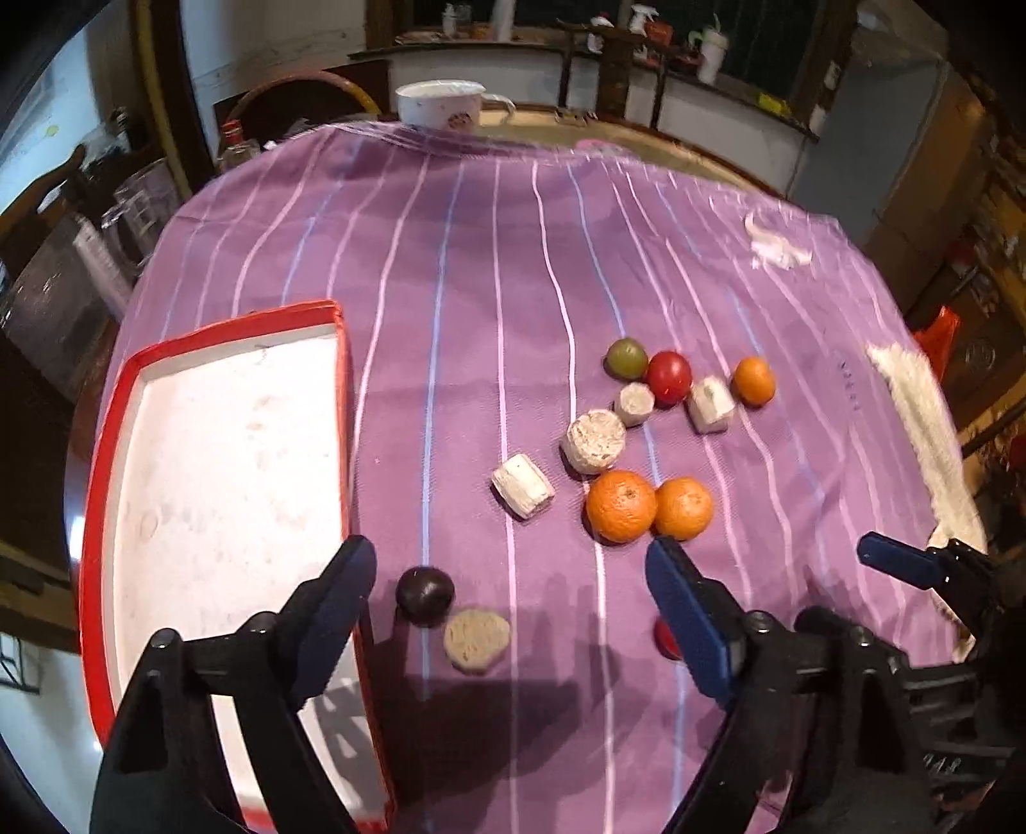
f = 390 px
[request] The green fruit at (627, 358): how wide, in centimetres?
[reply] 2.7
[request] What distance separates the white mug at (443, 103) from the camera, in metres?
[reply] 0.309
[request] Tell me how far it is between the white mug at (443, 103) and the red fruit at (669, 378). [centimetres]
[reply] 37.0
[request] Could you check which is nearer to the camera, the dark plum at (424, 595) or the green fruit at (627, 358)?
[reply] dark plum
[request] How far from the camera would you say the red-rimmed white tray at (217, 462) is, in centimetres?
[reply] 19.5
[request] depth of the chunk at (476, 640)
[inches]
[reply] 5.6
